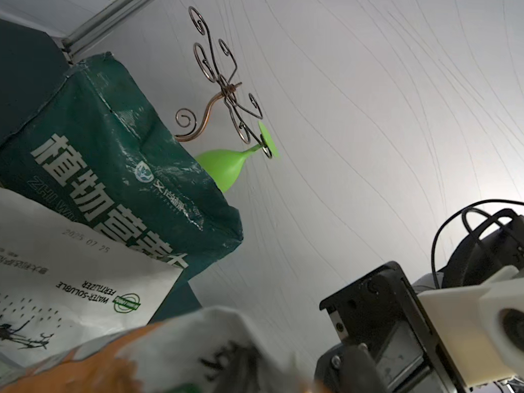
- remaining fingertip advance to the green bag near 116,166: 19.5 cm
- left or right from the fingertips to the green bag near 116,166: Left
